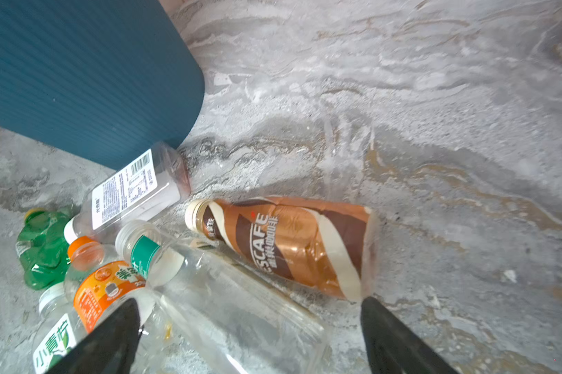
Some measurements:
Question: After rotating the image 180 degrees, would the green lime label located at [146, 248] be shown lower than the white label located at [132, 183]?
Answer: no

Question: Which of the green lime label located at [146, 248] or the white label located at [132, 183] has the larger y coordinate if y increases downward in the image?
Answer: the green lime label

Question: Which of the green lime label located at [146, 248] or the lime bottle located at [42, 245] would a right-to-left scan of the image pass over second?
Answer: the lime bottle

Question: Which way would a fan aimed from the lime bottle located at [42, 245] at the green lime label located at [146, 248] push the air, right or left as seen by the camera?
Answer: right

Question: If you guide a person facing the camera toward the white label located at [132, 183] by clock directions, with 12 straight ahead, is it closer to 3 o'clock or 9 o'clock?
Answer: 3 o'clock

